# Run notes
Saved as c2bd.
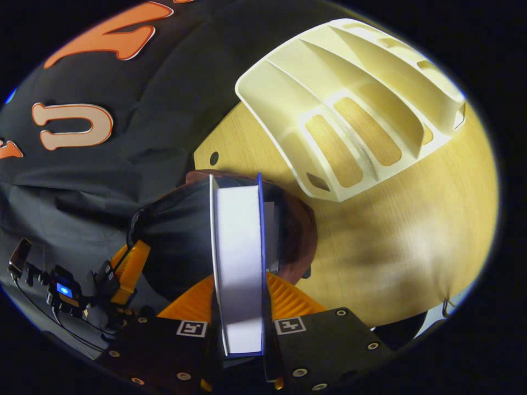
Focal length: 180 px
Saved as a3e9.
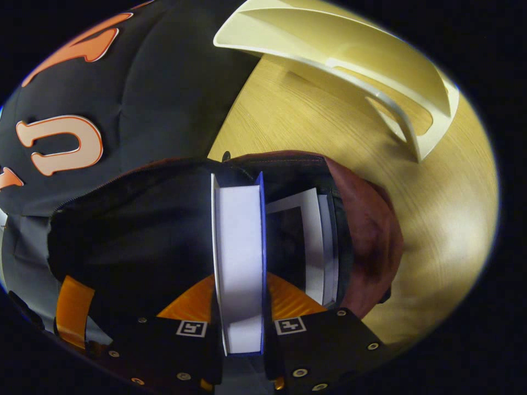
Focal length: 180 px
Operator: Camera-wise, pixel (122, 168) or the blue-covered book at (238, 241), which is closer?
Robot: blue-covered book at (238, 241)
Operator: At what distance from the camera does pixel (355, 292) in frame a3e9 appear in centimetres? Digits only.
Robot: 14.7
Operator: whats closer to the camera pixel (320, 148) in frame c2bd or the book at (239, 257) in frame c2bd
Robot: book at (239, 257) in frame c2bd
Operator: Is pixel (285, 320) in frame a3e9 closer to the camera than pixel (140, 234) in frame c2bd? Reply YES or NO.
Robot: YES
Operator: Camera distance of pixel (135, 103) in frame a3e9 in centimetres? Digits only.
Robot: 27.8
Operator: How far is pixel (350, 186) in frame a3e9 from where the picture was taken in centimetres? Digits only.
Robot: 15.3
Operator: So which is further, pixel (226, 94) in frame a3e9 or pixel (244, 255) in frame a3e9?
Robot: pixel (226, 94) in frame a3e9
